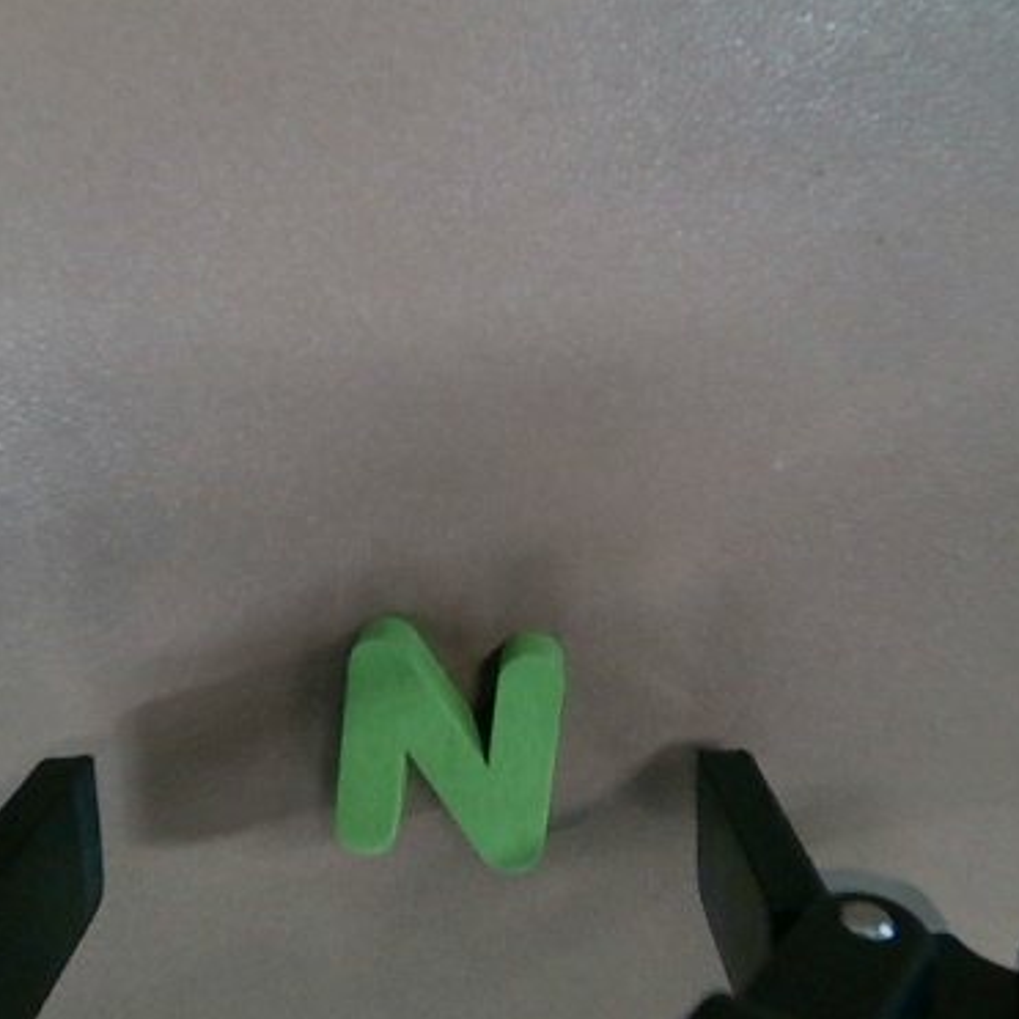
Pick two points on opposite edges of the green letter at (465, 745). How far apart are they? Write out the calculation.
Physical span ≈ 3.0 cm
Edges: (344, 731), (557, 756)
Apparent span = √((557 - 344)² + (756 - 731)²) = 214 px
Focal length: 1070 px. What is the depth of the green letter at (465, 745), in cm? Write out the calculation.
Distance from the camera = focal length · physical span / apparent span = 1070 · 3.0 / 214 = 15.0 cm
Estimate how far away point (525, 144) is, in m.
0.144
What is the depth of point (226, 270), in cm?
14.8
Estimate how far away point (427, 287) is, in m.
0.147
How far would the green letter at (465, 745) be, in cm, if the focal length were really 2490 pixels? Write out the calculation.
Distance from the camera = focal length · physical span / apparent span = 2490 · 3.0 / 214 = 34.9 cm
